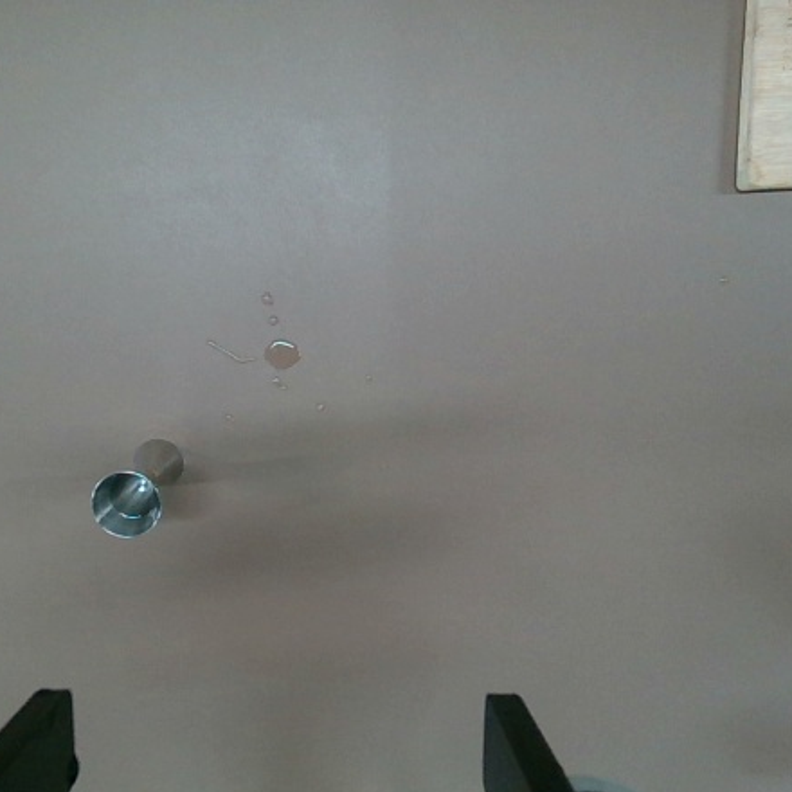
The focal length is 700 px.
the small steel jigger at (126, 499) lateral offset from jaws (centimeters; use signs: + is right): -13.2
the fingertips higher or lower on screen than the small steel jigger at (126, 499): lower
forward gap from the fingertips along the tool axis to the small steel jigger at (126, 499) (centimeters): 33.3
